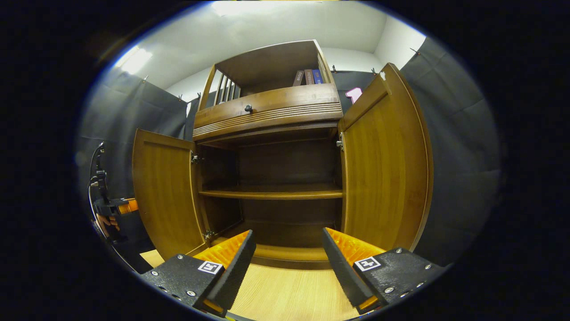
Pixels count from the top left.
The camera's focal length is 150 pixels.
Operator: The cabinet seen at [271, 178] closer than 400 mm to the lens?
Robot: No.
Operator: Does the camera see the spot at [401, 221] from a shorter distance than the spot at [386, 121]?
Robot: Yes.
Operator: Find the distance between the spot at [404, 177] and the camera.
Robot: 111 mm.
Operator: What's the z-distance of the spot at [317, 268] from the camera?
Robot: 414 mm.
